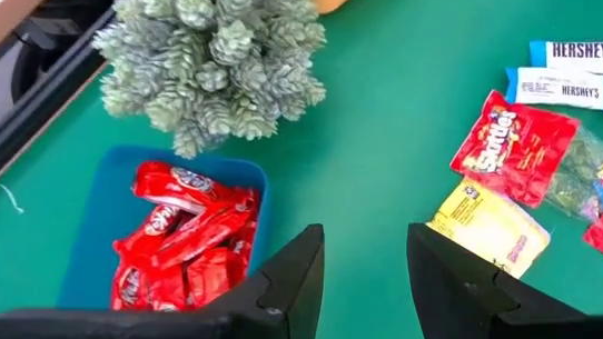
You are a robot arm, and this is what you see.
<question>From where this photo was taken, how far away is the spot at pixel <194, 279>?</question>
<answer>About 26 cm</answer>
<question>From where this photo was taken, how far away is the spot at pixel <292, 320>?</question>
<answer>About 6 cm</answer>
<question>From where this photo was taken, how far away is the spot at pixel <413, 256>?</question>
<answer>About 10 cm</answer>
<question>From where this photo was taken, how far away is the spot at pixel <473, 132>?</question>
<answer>About 30 cm</answer>
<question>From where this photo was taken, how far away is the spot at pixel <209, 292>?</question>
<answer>About 25 cm</answer>
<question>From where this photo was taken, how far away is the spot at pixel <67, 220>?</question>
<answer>About 33 cm</answer>
